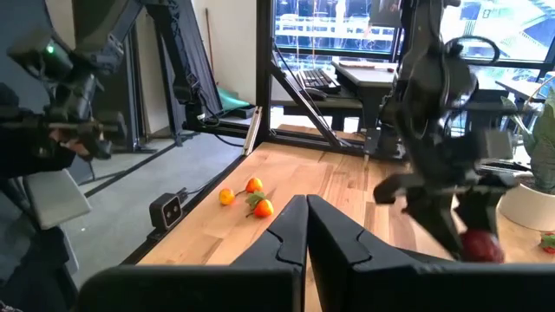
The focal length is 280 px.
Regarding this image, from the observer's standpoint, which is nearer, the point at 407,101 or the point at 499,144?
the point at 499,144

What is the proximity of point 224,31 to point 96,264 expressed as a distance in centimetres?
293.4

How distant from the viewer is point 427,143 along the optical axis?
34.1 centimetres

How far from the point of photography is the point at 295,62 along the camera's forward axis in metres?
3.733

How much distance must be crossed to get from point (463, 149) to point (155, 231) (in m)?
0.461

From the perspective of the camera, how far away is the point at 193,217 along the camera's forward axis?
0.509 metres

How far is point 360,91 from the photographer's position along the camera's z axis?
1051 mm

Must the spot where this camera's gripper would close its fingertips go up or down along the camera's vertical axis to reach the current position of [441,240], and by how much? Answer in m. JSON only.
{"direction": "down", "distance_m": 0.076}

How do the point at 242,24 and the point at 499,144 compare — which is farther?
the point at 242,24

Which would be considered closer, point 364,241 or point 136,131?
point 364,241

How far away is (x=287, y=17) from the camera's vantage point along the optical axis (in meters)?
3.580

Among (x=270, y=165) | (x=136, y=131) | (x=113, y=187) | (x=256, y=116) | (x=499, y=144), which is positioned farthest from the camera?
(x=136, y=131)

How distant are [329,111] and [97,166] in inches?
86.58

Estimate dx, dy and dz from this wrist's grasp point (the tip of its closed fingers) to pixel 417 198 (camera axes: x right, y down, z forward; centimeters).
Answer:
(14.0, 2.9, 20.2)

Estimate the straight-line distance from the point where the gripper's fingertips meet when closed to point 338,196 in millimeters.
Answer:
503

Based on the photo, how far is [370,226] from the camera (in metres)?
0.507

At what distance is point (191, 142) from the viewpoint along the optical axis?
2.983 meters

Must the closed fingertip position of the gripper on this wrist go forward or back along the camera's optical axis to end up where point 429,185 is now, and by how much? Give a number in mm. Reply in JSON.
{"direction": "forward", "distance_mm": 201}

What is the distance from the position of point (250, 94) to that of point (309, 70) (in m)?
2.275

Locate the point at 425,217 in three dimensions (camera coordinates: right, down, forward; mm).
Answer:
(163, 70, 319)

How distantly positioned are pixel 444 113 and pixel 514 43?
3.682 metres

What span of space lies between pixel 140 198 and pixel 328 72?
5.014ft

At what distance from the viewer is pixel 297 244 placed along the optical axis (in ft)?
0.216

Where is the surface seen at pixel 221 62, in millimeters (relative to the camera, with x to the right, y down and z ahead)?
(-786, -1195, 3598)

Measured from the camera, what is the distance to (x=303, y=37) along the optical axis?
3602 millimetres

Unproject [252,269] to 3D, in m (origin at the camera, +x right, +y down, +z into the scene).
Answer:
(-0.004, 0.014, 0.035)

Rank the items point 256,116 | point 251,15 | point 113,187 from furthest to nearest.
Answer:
point 251,15
point 113,187
point 256,116
